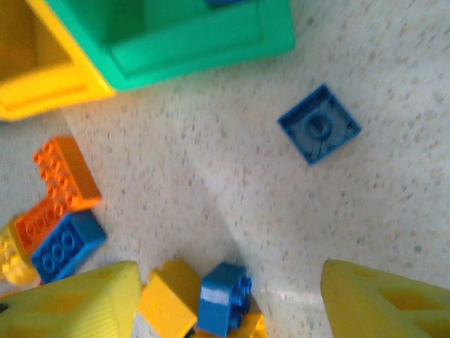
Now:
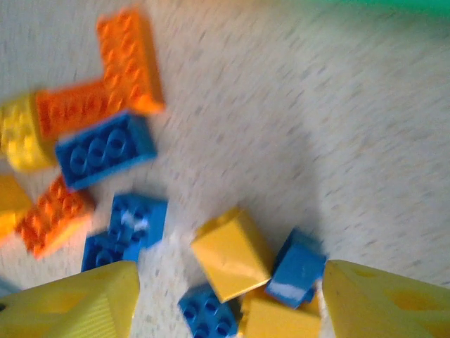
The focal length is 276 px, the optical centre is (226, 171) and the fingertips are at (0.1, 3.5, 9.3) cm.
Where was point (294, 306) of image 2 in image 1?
[222, 335]
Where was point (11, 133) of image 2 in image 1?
[2, 257]
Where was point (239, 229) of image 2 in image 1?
[162, 281]
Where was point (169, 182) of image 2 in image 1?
[122, 255]
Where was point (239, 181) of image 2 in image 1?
[169, 236]
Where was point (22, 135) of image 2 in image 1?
[9, 256]
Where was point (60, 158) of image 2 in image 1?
[35, 265]
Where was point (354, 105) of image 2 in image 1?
[225, 144]
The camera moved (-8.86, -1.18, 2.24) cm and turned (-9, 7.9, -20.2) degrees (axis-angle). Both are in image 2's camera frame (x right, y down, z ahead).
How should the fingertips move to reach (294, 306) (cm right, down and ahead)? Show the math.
Same point in image 1: (222, 335)
Lens distortion: small
Without the rotation = (222, 335) rotated by (9, -7.9, 20.2) degrees = (139, 268)
Disparity in x = 139 - 294 = -155 px
Pixels from centre = 139 - 226 = -87 px
Depth = (focal length · move right - pixels from centre · move ahead) / disparity = (276 · (-8.86) - (-87) · 2.24) / (-155) = (-2445.36 - (-194.88)) / (-155) = -2250.48 / (-155) = 14.5 cm
Right of the camera = (x - centre x) · depth / focal length = (294 - 226) · 14.5 / 276 = 3.6 cm
Down from the camera = (y - centre y) · depth / focal length = (306 - 171) · 14.5 / 276 = 7.1 cm
Offset = (right, down, depth) - fingertips = (3.6, 7.1, 14.5) - (0.1, 3.5, 9.3) = (3.5, 3.6, 5.2) cm
Would the fingertips close on that exact spot? no
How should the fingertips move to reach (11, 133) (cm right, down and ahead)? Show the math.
Same point in image 1: (2, 257)
Lens distortion: small
Without the rotation = (2, 257) rotated by (9, -7.9, 20.2) degrees = (-76, 122)
Disparity in x = -76 - 11 = -87 px
Pixels from centre = -76 - 226 = -302 px
Depth = (focal length · move right - pixels from centre · move ahead) / disparity = (276 · (-8.86) - (-302) · 2.24) / (-87) = (-2445.36 - (-676.48)) / (-87) = -1768.88 / (-87) = 20.3 cm
Right of the camera ≈ -16.0 cm
Down from the camera ≈ -2.9 cm
Offset = (right, down, depth) - fingertips = (-16.0, -2.9, 20.3) - (0.1, 3.5, 9.3) = (-16.1, -6.4, 11.0) cm
Would the fingertips close on that exact spot? no
